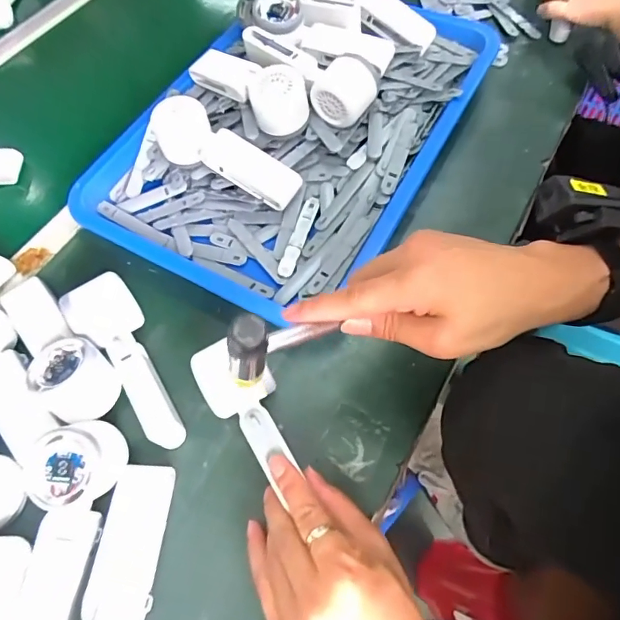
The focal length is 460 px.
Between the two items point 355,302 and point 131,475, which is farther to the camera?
point 131,475

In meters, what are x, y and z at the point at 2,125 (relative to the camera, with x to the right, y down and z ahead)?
(-0.551, -0.330, 0.797)

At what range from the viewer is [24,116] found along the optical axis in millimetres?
816

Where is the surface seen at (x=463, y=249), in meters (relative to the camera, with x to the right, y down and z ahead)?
(0.096, -0.038, 0.292)

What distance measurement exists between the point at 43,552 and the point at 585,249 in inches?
17.25

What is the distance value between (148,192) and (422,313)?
14.11 inches

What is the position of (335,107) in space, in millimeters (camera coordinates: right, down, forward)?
(26, -209, 470)

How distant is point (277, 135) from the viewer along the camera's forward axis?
48.9 centimetres

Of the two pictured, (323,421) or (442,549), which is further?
(442,549)

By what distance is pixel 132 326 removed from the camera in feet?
1.387

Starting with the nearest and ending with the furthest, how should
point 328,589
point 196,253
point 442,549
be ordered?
point 328,589 → point 196,253 → point 442,549

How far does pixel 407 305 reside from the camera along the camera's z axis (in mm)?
280

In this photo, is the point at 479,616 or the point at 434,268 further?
the point at 479,616

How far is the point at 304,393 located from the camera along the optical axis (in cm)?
41.0

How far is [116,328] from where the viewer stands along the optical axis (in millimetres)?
414

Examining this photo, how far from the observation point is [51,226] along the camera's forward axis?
0.500 meters

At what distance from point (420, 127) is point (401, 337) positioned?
298 millimetres

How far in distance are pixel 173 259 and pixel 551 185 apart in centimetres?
31.9

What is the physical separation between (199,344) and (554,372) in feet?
0.959

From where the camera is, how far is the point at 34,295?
0.443 m

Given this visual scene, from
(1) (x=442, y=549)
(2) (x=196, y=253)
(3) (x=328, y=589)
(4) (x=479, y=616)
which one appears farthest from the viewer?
(1) (x=442, y=549)

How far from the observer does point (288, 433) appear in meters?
0.390

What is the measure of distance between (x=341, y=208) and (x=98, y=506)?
33.6cm
